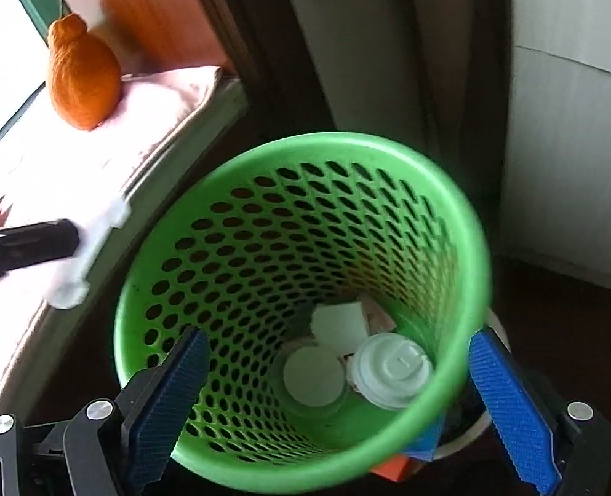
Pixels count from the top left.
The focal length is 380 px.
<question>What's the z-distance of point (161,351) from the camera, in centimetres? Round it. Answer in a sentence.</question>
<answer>From the viewpoint of this photo, point (161,351) is 28 cm away.</answer>
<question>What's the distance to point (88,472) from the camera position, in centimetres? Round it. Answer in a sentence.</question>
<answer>Point (88,472) lies at roughly 5 cm from the camera.</answer>
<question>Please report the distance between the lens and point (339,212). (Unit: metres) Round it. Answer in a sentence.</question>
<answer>Point (339,212) appears at a camera distance of 0.35 m.</answer>
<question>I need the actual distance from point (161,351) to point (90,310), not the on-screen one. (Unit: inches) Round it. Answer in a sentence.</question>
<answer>From point (161,351) to point (90,310) it is 3 in.</answer>
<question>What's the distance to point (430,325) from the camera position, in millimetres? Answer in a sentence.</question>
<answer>The depth of point (430,325) is 383 mm.</answer>
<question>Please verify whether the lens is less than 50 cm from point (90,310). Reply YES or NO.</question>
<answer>YES.</answer>
